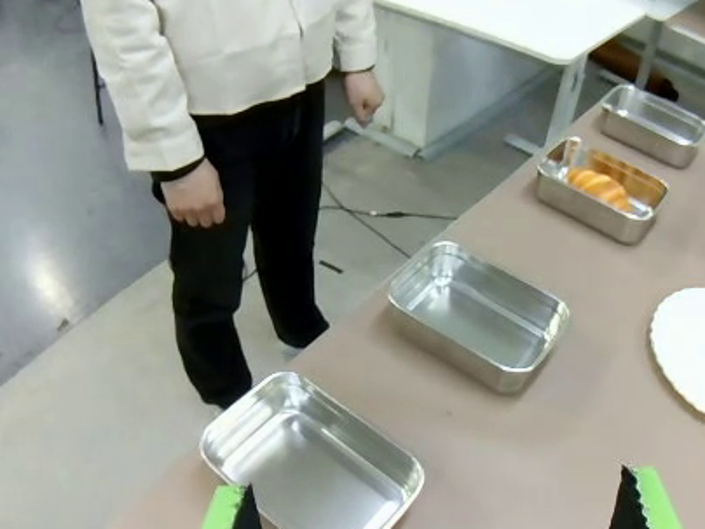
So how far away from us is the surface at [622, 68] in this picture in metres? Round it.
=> about 2.8 m
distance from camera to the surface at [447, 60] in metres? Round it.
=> about 2.3 m
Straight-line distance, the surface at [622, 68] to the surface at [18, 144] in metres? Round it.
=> about 2.9 m
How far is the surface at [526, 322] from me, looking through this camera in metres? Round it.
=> about 0.7 m
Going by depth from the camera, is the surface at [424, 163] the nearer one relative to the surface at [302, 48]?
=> no
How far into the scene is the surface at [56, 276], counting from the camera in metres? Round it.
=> about 2.0 m
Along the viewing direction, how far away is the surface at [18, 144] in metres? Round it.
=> about 2.6 m
